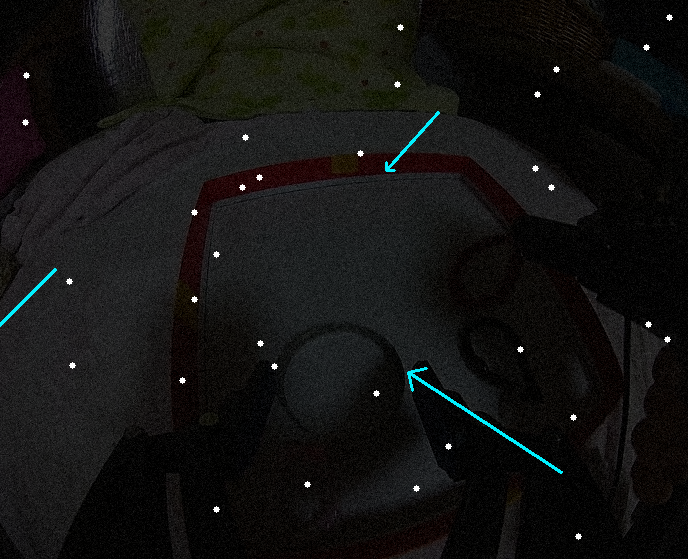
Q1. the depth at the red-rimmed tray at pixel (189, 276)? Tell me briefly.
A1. Around 150 mm.

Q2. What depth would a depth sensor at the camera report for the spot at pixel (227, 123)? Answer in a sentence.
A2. The camera is 385 mm from the spot at pixel (227, 123).

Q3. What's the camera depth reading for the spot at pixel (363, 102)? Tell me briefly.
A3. About 445 mm.

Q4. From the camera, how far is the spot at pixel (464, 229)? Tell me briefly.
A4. 212 mm.

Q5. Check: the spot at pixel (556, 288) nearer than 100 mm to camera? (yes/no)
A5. No.

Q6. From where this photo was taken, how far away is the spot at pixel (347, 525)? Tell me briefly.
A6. 88 mm from the camera.

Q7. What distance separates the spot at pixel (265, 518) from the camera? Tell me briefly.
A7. About 87 mm.

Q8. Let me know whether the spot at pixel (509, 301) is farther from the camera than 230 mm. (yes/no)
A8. No.

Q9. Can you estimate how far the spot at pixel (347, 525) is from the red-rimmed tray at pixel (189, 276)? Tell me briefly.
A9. ~165 mm

